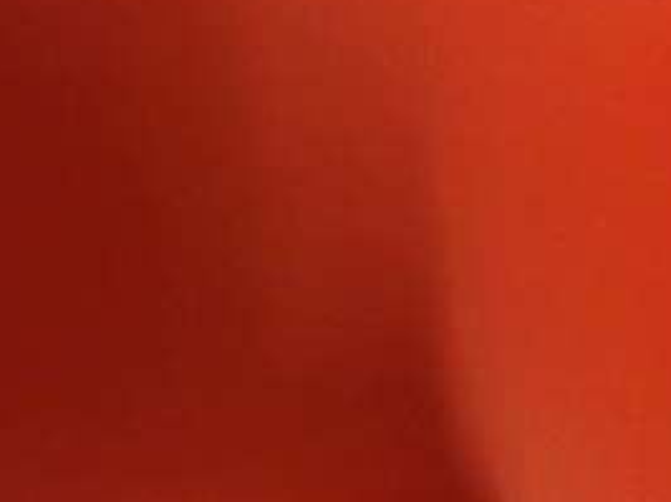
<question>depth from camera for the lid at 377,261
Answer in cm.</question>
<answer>8.3 centimeters</answer>
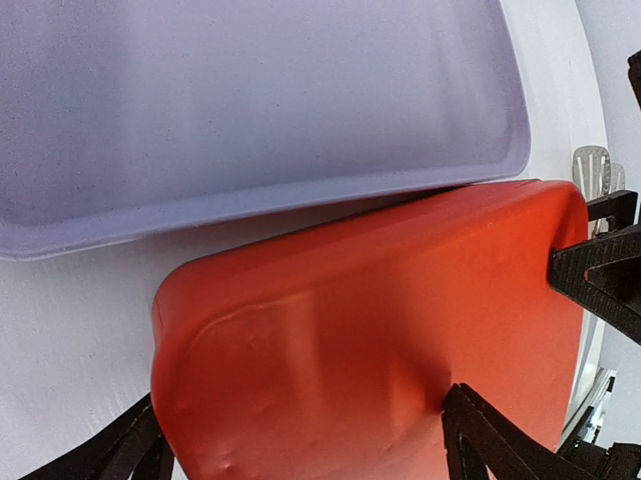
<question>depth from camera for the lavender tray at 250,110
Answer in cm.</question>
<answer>11.9 centimeters</answer>
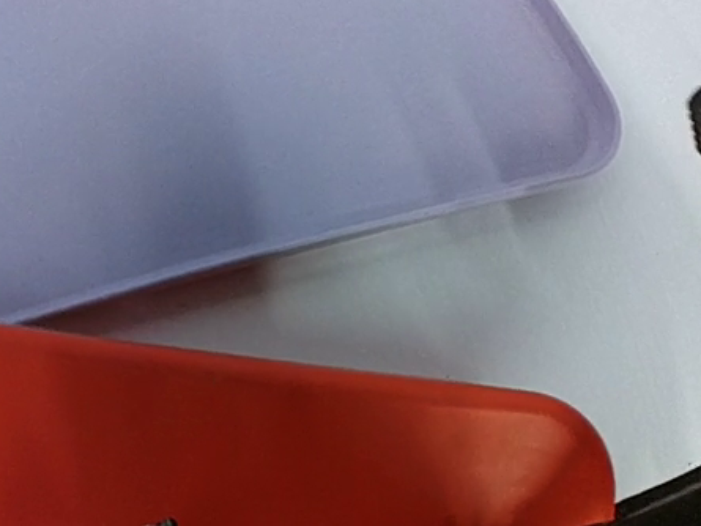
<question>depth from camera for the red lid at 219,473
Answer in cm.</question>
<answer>9.7 centimeters</answer>
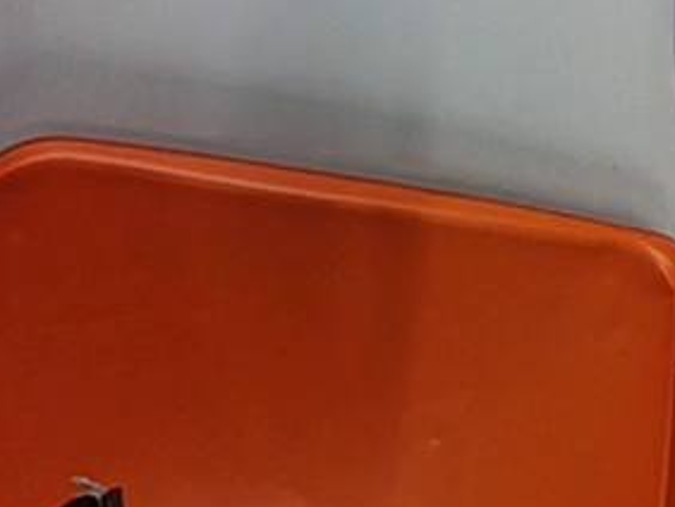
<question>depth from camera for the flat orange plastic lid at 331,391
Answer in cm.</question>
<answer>18.0 centimeters</answer>
